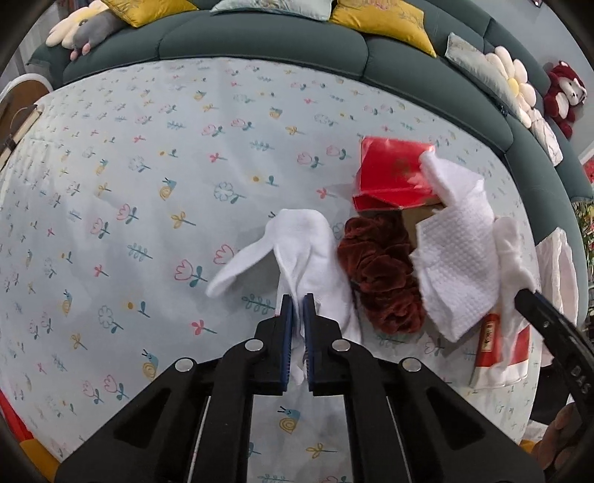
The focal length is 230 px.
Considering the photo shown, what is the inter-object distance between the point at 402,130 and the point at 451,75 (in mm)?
690

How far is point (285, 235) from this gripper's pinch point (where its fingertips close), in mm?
39

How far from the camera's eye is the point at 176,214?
0.15 metres

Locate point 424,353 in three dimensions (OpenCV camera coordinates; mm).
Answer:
(99, 87, 143)

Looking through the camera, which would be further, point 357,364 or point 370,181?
point 370,181

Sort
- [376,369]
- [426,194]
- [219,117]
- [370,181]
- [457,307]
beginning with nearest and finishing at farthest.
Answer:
[376,369] < [457,307] < [426,194] < [370,181] < [219,117]

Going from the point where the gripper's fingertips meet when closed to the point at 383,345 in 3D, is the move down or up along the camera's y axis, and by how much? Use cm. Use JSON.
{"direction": "down", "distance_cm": 3.9}

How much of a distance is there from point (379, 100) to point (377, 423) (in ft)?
1.11

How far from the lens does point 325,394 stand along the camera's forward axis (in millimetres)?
66

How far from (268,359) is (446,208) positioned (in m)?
0.14

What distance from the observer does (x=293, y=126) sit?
0.679 ft

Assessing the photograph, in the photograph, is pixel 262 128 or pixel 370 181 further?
pixel 262 128

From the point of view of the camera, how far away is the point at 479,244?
0.12 meters

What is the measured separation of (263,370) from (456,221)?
142mm

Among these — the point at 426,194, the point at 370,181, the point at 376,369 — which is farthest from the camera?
the point at 370,181

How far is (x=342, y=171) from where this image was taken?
0.635ft

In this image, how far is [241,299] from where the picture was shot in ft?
0.46

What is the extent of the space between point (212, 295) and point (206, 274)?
1.5 centimetres

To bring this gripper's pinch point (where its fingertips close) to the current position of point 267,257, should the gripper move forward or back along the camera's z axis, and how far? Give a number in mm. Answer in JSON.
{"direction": "forward", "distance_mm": 22}

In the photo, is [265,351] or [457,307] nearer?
[265,351]

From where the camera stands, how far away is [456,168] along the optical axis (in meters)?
0.13

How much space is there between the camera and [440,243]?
131mm

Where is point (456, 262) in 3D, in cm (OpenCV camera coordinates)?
(10.6, 1.4, 12.7)

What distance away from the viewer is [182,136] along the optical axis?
0.18 meters

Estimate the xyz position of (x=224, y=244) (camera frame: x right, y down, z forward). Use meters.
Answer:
(-0.050, 0.002, 0.151)

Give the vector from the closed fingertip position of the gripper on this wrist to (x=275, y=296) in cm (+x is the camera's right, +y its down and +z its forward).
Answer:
(-1.4, 0.0, 1.3)

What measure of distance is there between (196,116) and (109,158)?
0.10 metres
